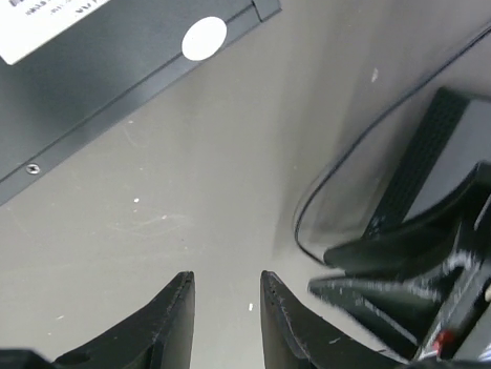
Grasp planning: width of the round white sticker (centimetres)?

1.4 cm

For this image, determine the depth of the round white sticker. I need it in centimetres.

16.5 cm

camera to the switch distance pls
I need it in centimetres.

15.8 cm

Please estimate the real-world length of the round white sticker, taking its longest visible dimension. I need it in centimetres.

2.1 cm

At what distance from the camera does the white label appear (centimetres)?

13.9 cm

